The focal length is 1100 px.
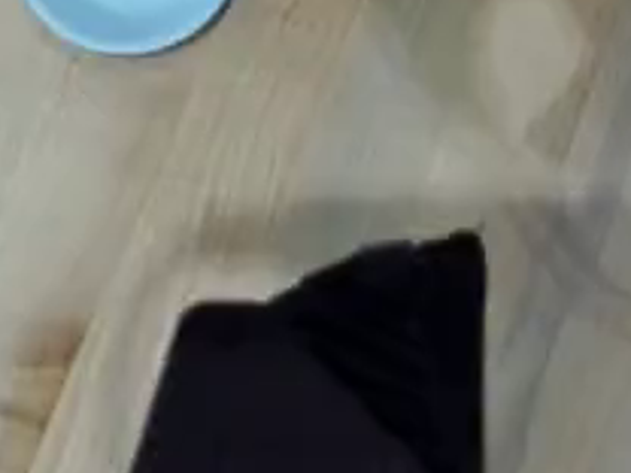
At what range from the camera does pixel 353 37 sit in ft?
1.324

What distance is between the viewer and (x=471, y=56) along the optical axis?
0.399 m

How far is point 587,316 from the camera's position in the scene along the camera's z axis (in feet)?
1.275

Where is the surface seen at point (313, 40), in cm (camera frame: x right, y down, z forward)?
(0.0, -7.1, 40.5)

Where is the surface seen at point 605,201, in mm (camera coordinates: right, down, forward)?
(105, -13, 391)

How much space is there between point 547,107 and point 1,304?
8.06 inches

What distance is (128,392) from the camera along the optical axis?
0.402 metres

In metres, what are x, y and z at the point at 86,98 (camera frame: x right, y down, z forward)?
(-0.080, -0.050, 0.411)

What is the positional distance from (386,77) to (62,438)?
0.555 feet

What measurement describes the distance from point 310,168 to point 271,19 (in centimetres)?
5.6

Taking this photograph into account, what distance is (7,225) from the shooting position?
1.344 ft

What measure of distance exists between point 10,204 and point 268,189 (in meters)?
0.090

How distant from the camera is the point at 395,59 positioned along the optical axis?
40.1 centimetres

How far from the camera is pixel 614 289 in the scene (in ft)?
1.274

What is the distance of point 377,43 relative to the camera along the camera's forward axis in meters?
0.402

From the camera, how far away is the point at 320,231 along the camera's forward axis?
1.311 ft

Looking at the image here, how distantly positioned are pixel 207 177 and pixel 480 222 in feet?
0.324
